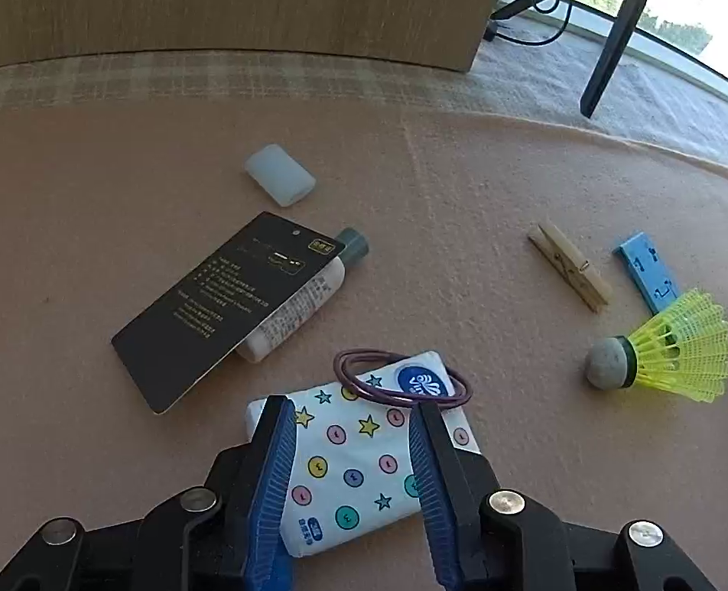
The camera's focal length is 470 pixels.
Taking 9 cm as the threshold, is the spot at pixel [442, 323] beyond it from the camera? Answer: Yes.
In terms of distance to the camera, which is greater: the spot at pixel [707, 87] or the spot at pixel [428, 417]? Answer: spot at pixel [707, 87]
Find the distance between the tissue pack and the camera. Use cm. Digits only. If it isn't there, say 'N/A'. Answer: 14.3
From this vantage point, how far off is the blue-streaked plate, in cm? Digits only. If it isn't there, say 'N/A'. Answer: N/A
